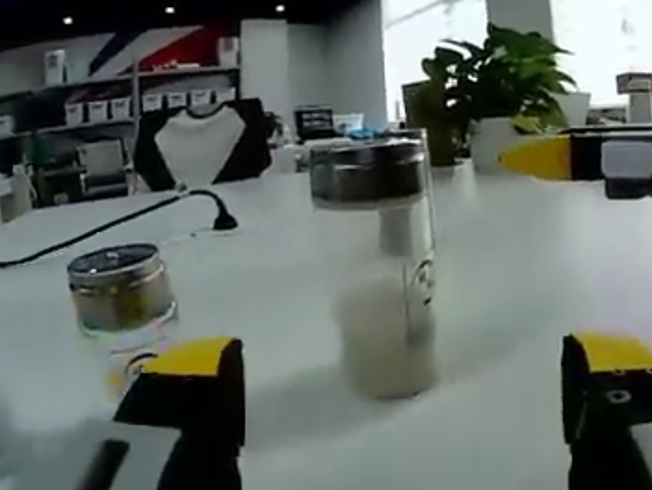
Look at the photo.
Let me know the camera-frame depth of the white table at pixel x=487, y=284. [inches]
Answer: 11.4 in
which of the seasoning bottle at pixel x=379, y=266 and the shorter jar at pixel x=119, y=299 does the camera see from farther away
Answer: the seasoning bottle
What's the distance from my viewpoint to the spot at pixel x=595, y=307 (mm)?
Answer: 219 mm
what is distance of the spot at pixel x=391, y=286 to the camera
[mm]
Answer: 166 mm
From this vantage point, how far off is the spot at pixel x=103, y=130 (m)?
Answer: 4.303 m
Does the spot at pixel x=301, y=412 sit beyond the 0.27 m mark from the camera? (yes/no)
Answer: no
